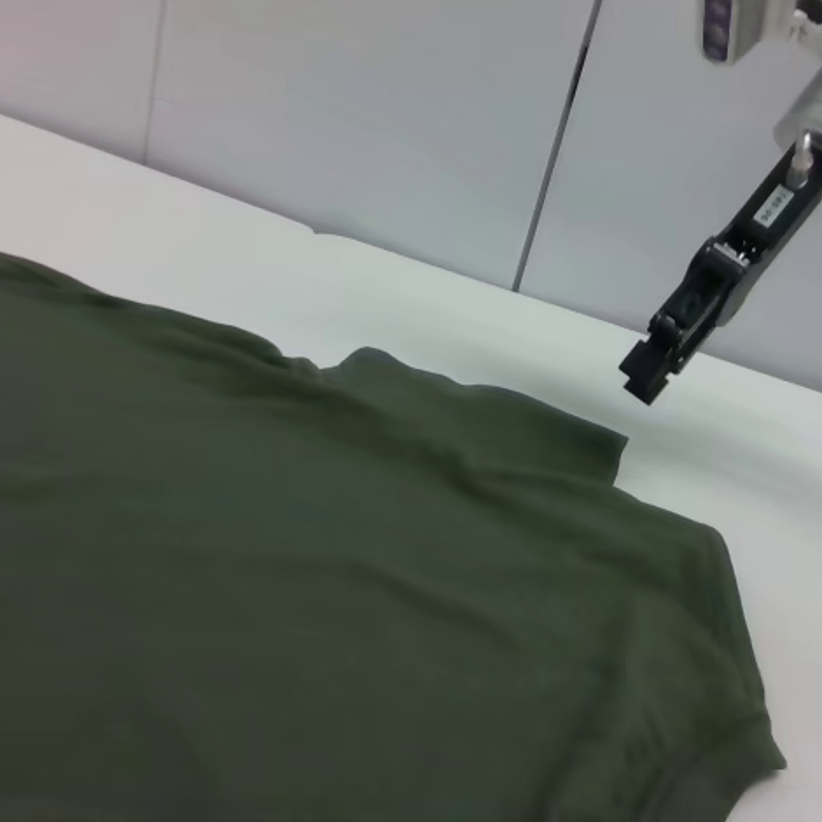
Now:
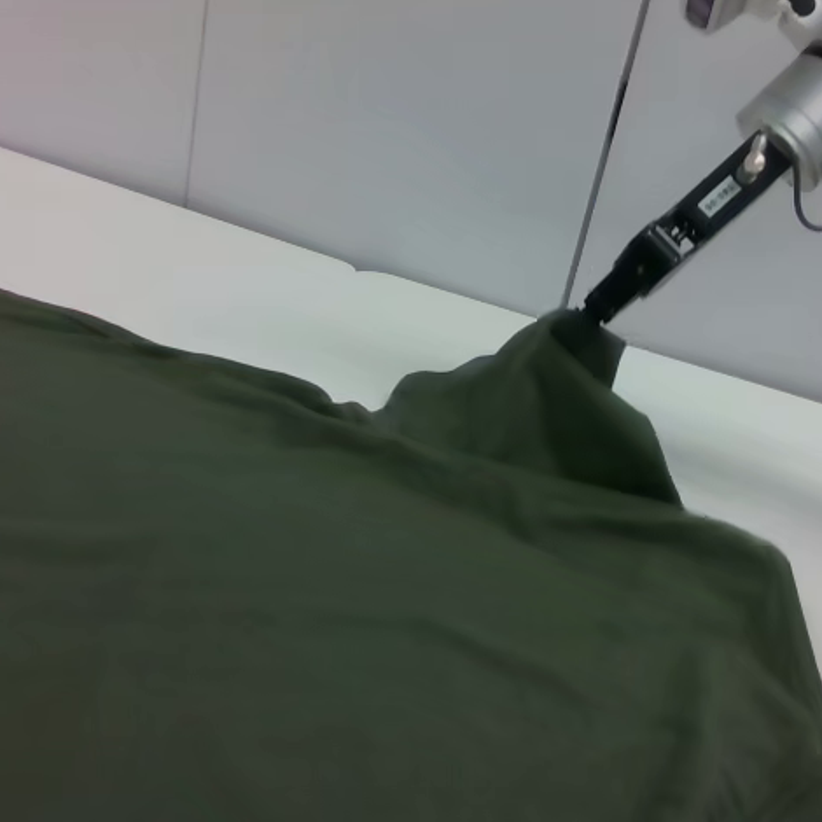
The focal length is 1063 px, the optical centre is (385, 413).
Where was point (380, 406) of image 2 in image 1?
[331, 365]
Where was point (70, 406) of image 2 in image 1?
[16, 351]
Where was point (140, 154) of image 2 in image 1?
[99, 110]
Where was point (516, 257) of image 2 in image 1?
[473, 225]
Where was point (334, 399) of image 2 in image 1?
[285, 354]
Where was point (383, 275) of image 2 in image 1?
[341, 239]
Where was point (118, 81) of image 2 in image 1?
[77, 34]
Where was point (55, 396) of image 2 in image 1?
[1, 341]
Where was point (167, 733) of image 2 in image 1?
[98, 662]
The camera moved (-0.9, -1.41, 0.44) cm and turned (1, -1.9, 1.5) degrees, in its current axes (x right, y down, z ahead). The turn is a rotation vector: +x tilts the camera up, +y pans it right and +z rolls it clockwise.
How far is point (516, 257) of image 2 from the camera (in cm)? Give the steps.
Same point in image 1: (473, 225)
Lens distortion: small
Corrected for the turn = (473, 225) rotated by (-1, 1.9, -1.5) degrees = (504, 241)
Disparity in y = 241 − 257 = -16 px
Pixels from centre = 241 − 413 = -172 px
Depth = (focal length × move down − pixels from centre × move ahead) ÷ disparity = (1063 × (-1.41) − (-172) × 0.44) ÷ (-16) = (-1498.83 − (-75.68)) ÷ (-16) = -1423.15 ÷ (-16) = 88.9 cm
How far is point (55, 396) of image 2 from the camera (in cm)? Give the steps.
Same point in image 1: (1, 341)
Lens distortion: small
Corrected for the turn = (1, 341) rotated by (-1, 1.9, -1.5) degrees = (39, 370)
Disparity in y = 370 − 396 = -26 px
Pixels from centre = 370 − 413 = -43 px
Depth = (focal length × move down − pixels from centre × move ahead) ÷ disparity = (1063 × (-1.41) − (-43) × 0.44) ÷ (-26) = (-1498.83 − (-18.92)) ÷ (-26) = -1479.91 ÷ (-26) = 56.9 cm
